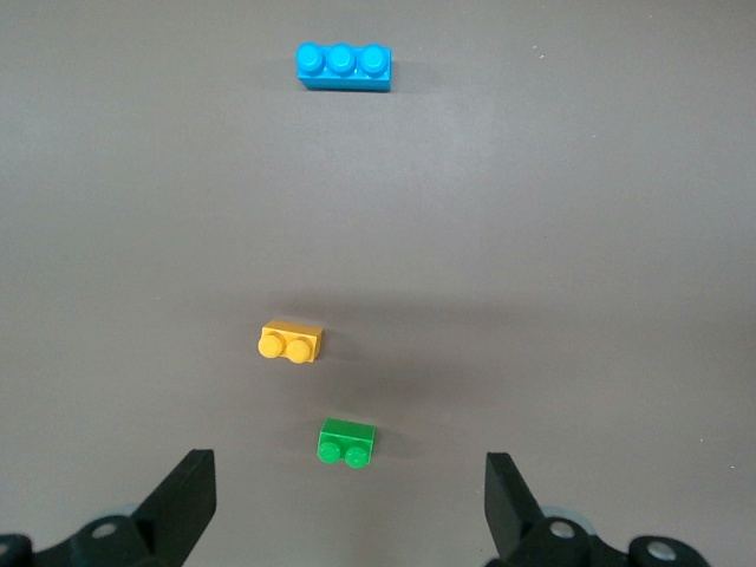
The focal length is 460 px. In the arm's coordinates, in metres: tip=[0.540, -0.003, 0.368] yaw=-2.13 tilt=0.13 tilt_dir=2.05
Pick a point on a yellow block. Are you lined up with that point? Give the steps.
Yellow block: at (295, 341)
Spot straight below the gripper: (393, 277)
Error right in the image ≈ -0.106 m
Error up in the image ≈ -0.060 m
Image right, in the arm's axes = (cos(yaw), sin(yaw)) = (cos(-2.13), sin(-2.13)) = (-0.531, -0.848)
Image up, in the arm's axes = (-sin(yaw), cos(yaw)) = (0.848, -0.531)
Move = error right · image right + error up · image up = -0.106 · (-0.531, -0.848) + (-0.060) · (0.848, -0.531) = (0.005, 0.122) m
Goal = tip + move = (0.540, -0.003) + (0.005, 0.122) = (0.545, 0.119) m
Distance to move = √(0.005² + 0.122²) = 0.122 m
Lined up (within 0.02 m)? 0.122 ≥ 0.02, so no
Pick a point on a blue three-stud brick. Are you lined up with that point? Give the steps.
Blue three-stud brick: at (339, 67)
Spot straight below the gripper: (393, 277)
Error right in the image ≈ -0.049 m
Error up in the image ≈ 0.219 m
Image right, in the arm's axes = (cos(yaw), sin(yaw)) = (cos(-2.13), sin(-2.13)) = (-0.531, -0.848)
Image up, in the arm's axes = (-sin(yaw), cos(yaw)) = (0.848, -0.531)
Move = error right · image right + error up · image up = -0.049 · (-0.531, -0.848) + 0.219 · (0.848, -0.531) = (0.212, -0.075) m
Goal = tip + move = (0.540, -0.003) + (0.212, -0.075) = (0.752, -0.078) m
Distance to move = √(0.212² + (-0.075)²) = 0.225 m
Lined up (within 0.02 m)? 0.225 ≥ 0.02, so no
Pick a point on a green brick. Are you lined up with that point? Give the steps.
Green brick: at (345, 440)
Spot straight below the gripper: (393, 277)
Error right in the image ≈ -0.057 m
Error up in the image ≈ -0.182 m
Image right, in the arm's axes = (cos(yaw), sin(yaw)) = (cos(-2.13), sin(-2.13)) = (-0.531, -0.848)
Image up, in the arm's axes = (-sin(yaw), cos(yaw)) = (0.848, -0.531)
Move = error right · image right + error up · image up = -0.057 · (-0.531, -0.848) + (-0.182) · (0.848, -0.531) = (-0.124, 0.145) m
Goal = tip + move = (0.540, -0.003) + (-0.124, 0.145) = (0.416, 0.142) m
Distance to move = √((-0.124)² + 0.145²) = 0.191 m
Lined up (within 0.02 m)? 0.191 ≥ 0.02, so no
